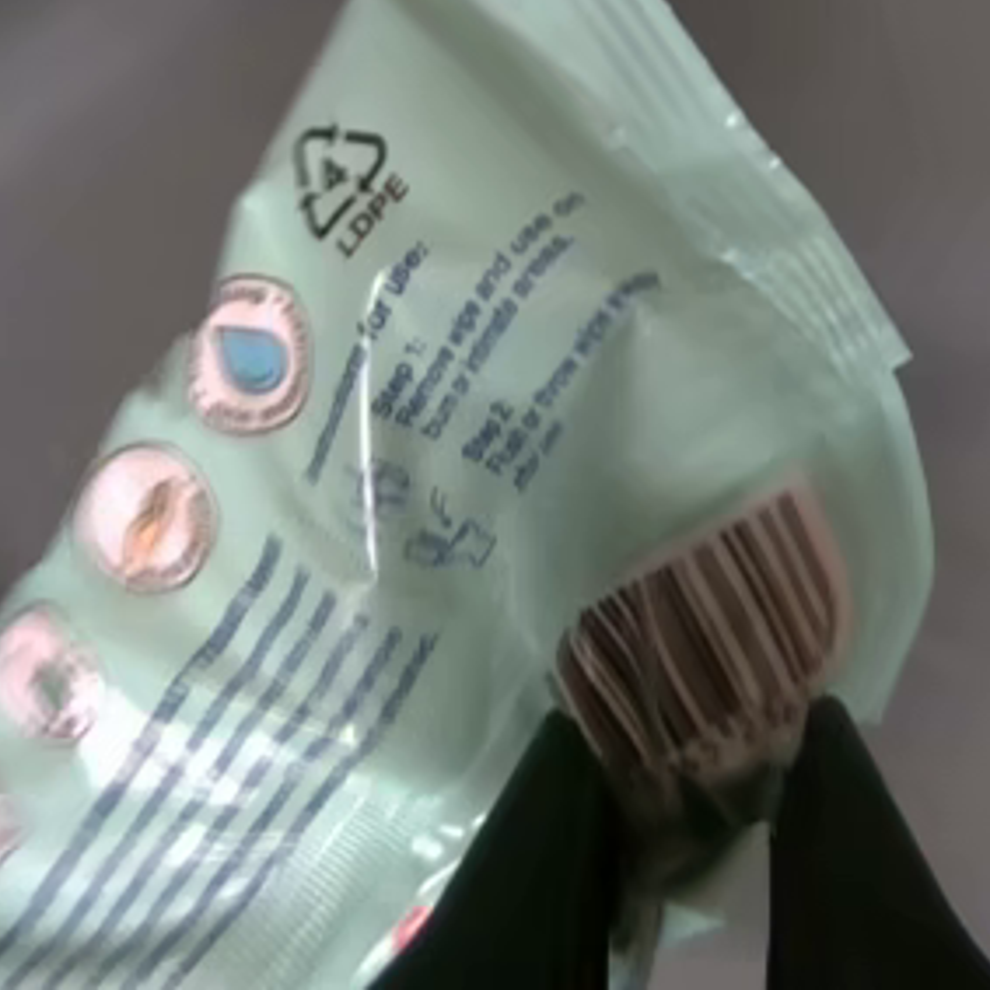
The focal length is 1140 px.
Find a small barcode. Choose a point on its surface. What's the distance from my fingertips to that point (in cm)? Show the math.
Where the fingertips would meet: at (651, 766), depth ≈ 9.5 cm
Small barcode: at (701, 652), depth ≈ 8.9 cm
Forward = object depth - fingertip depth = 8.9 - 9.5 = -0.6 cm
Right of the fingertips ≈ 0.4 cm
Down from the fingertips ≈ -1.1 cm
Straight-line distance = √(forward² + right² + down²) = √((-0.6)² + 0.4² + (-1.1)²) = 1.3 cm
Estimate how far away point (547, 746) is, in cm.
8.4
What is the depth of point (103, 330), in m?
0.119
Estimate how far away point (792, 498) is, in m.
0.089
